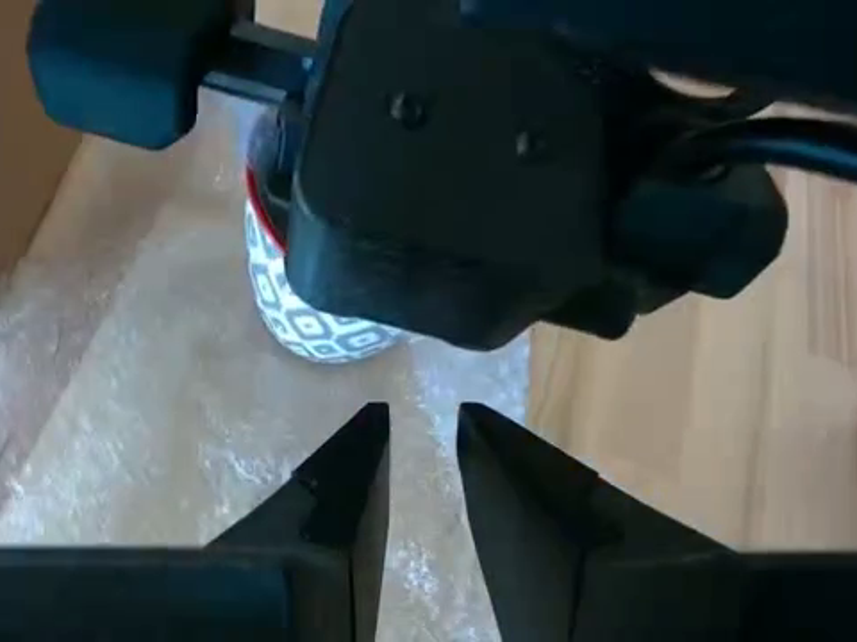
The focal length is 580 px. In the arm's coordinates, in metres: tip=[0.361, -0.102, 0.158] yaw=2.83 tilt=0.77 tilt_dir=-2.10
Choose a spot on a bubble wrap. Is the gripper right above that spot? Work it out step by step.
Bubble wrap: pixel (104, 419)
Where the gripper would land: (328, 502)
Error right in the picture ≈ -0.094 m
Error up in the picture ≈ 0.032 m
Picture right, in the arm's axes = (cos(yaw), sin(yaw)) = (cos(2.83), sin(2.83)) = (-0.952, 0.307)
Picture up, in the arm's axes = (-sin(yaw), cos(yaw)) = (-0.307, -0.952)
Move = error right * picture right + error up * picture up = -0.094 * (-0.952, 0.307) + 0.032 * (-0.307, -0.952) = (0.080, -0.059) m
Goal = tip + move = (0.361, -0.102) + (0.080, -0.059) = (0.441, -0.161) m
Length of the move = sqrt(0.080^2 + (-0.059)^2) = 0.099 m
Lined up (within 0.02 m)? 0.099 >= 0.02, so no
